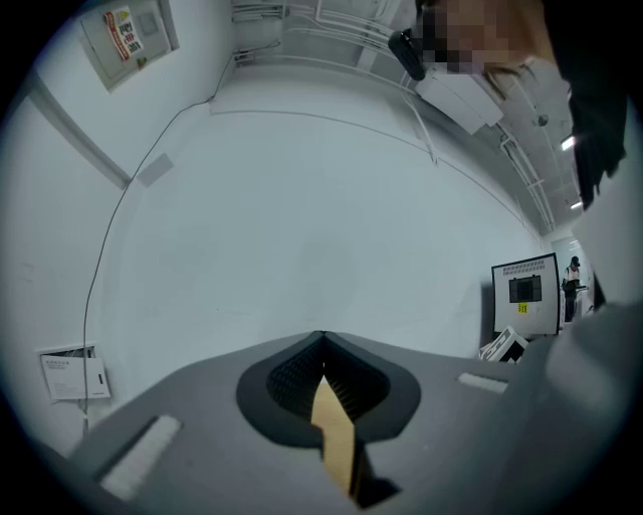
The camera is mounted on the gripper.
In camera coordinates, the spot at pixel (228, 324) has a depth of 18.2in.
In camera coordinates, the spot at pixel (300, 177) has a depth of 25.0in.
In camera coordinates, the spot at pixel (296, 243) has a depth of 22.3in.
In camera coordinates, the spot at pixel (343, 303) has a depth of 21.4in.
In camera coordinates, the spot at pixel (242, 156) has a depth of 24.3in.
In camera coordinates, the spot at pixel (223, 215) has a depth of 21.4in.
